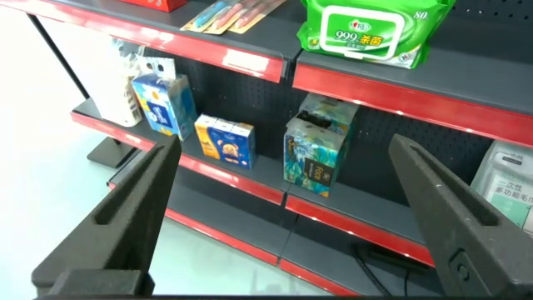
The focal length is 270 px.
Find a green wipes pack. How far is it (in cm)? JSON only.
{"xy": [371, 30], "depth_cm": 39.1}
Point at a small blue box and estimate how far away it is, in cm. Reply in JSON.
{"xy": [163, 92], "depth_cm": 73.7}
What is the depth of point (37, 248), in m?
1.18
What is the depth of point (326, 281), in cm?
93.0
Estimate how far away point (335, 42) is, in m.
0.43
